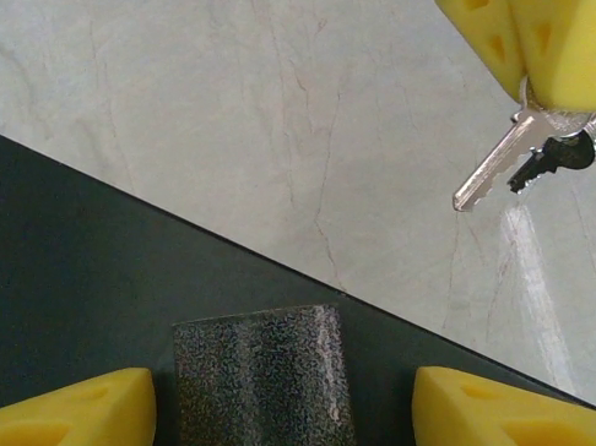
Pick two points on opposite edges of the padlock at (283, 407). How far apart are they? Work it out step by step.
Actual size: about 2.9 cm
Opposite edges: (181, 414), (350, 403)
Size in the image = sqrt((350 - 181)^2 + (414 - 403)^2) = 169 px
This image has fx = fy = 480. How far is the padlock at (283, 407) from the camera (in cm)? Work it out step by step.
Distance from the camera = focal length * actual size / size in the image = 480 * 2.9 / 169 = 8.2 cm
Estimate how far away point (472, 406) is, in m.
0.074
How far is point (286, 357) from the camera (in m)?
0.081
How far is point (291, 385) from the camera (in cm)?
7.9
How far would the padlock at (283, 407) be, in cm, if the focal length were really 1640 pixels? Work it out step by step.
Distance from the camera = focal length * actual size / size in the image = 1640 * 2.9 / 169 = 28.1 cm
